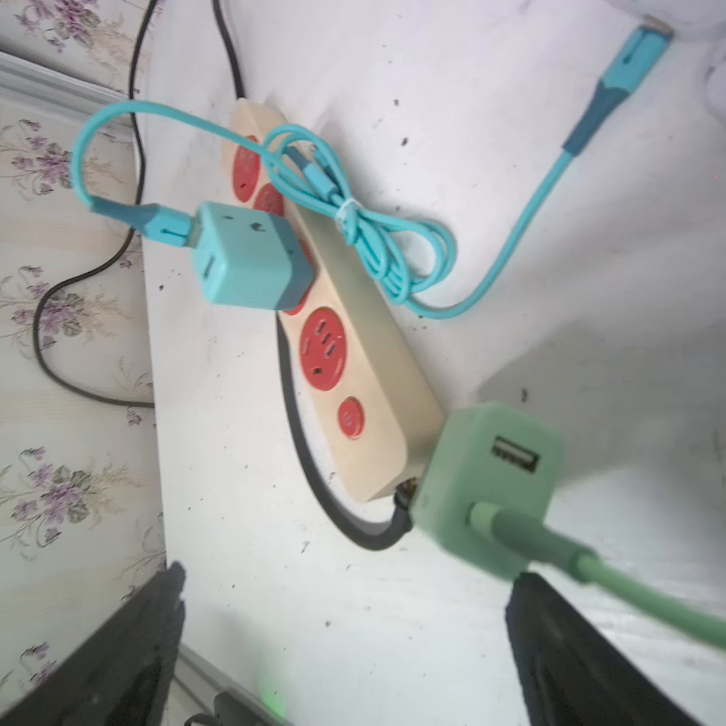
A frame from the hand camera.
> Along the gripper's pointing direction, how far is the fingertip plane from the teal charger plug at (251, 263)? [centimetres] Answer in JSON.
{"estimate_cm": 11.1}
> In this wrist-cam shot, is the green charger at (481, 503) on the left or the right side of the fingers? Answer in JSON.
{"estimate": "right"}
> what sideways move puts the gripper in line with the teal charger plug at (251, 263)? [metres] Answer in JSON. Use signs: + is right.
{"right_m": -0.038}
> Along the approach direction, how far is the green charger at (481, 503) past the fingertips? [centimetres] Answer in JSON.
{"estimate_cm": 1.8}
